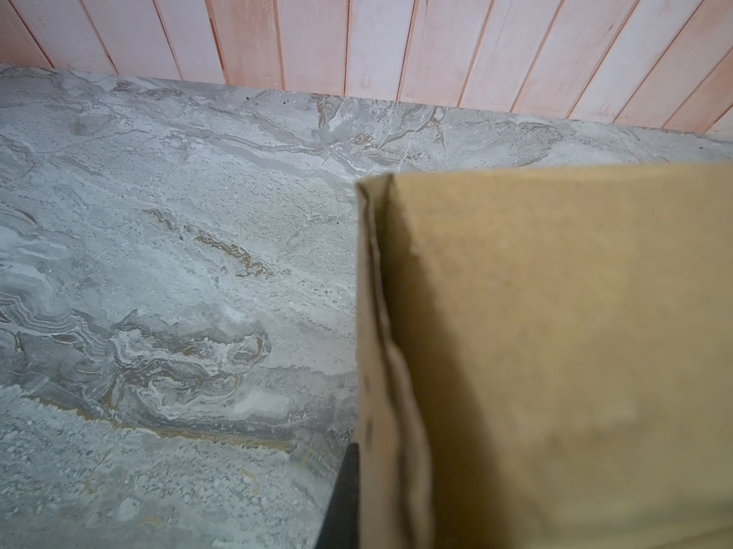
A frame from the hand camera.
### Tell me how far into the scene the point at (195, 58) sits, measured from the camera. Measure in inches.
About 13.6 inches.

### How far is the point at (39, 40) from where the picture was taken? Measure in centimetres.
Depth: 32.9 centimetres.

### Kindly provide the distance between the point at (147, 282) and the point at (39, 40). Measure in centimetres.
Approximately 31.1 centimetres.

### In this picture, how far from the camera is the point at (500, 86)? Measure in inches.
It's roughly 14.7 inches from the lens.

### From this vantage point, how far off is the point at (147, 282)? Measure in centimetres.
Estimated at 23.0 centimetres.

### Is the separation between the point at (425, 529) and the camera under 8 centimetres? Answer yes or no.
no

